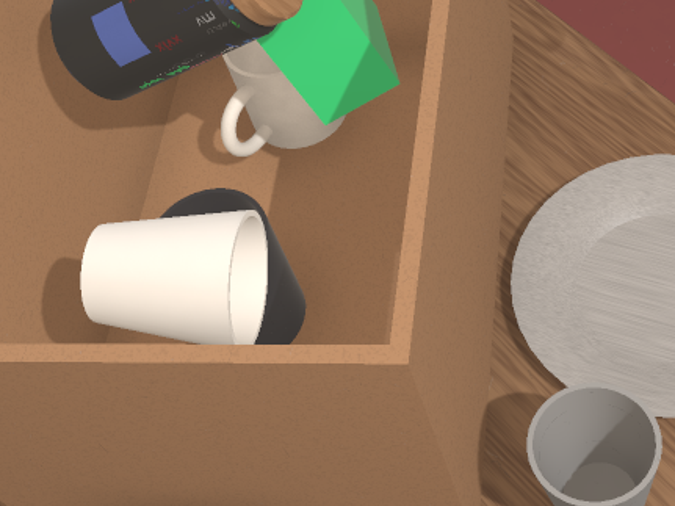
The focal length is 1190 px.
**which of the plate seen at (667, 282) and the jar seen at (177, 2) does the camera see from farther away**
The plate

**Quick one: depth of the box seen at (329, 28) in millimetres?**
About 678 millimetres

**the depth at pixel (592, 417) in millimetres?**
About 629 millimetres

